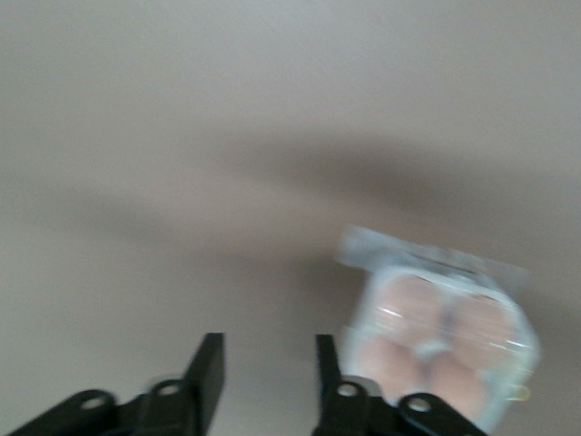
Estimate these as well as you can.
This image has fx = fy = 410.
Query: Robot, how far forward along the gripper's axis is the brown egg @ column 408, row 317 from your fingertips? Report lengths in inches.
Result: 4.0 in
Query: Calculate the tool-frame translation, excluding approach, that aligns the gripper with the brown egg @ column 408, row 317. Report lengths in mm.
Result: 86 mm right and 22 mm down
